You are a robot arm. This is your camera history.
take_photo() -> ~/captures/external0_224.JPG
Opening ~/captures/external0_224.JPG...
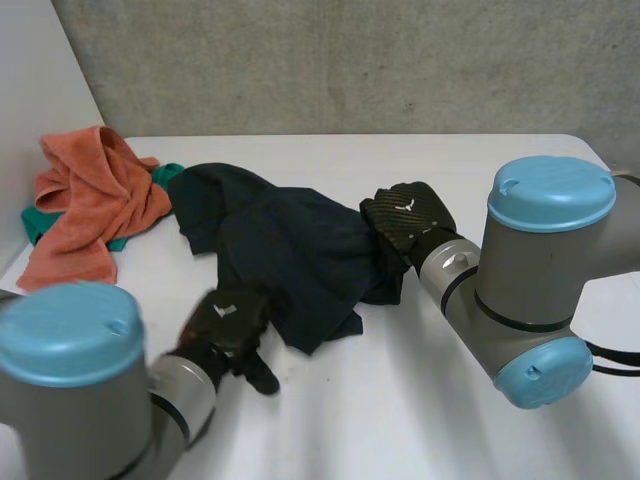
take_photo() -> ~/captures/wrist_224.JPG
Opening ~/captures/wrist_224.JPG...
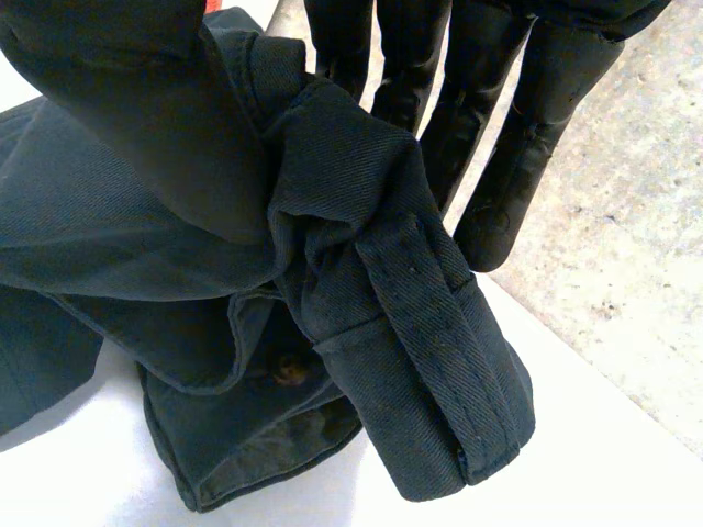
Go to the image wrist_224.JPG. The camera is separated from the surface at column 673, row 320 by 53 centimetres.
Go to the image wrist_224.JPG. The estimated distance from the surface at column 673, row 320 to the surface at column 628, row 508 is 28 centimetres.
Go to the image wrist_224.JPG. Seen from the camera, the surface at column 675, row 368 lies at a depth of 53 centimetres.
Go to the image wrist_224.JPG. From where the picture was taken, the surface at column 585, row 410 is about 45 centimetres away.
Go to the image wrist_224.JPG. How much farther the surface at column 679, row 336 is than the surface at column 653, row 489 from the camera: 14 centimetres.
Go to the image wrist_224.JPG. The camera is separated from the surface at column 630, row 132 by 54 centimetres.
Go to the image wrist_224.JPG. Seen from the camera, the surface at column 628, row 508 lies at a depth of 35 centimetres.
